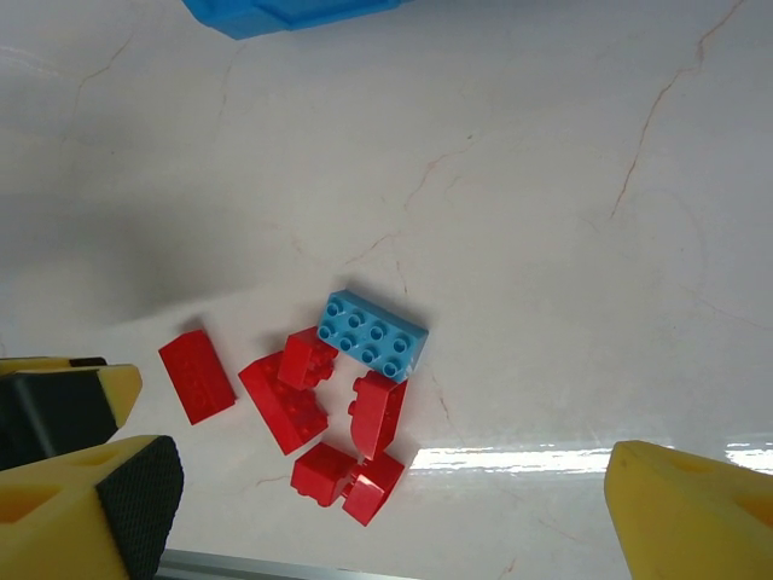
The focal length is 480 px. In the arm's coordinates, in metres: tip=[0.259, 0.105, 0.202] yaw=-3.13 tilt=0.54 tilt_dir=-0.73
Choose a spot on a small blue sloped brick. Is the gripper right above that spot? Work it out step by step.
Small blue sloped brick: at (355, 326)
Going straight down, the gripper lands at: (525, 315)
Error right in the picture ≈ -0.096 m
Error up in the picture ≈ -0.011 m
Picture right, in the arm's axes = (cos(yaw), sin(yaw)) = (cos(-3.13), sin(-3.13)) = (-1.000, -0.012)
Picture up, in the arm's axes = (-sin(yaw), cos(yaw)) = (0.012, -1.000)
Move = error right × picture right + error up × picture up = -0.096 × (-1.000, -0.012) + (-0.011) × (0.012, -1.000) = (0.096, 0.012) m
Goal = tip + move = (0.259, 0.105) + (0.096, 0.012) = (0.355, 0.117) m
Distance to move = √(0.096² + 0.012²) = 0.097 m
Lined up (within 0.02 m)? 0.097 ≥ 0.02, so no
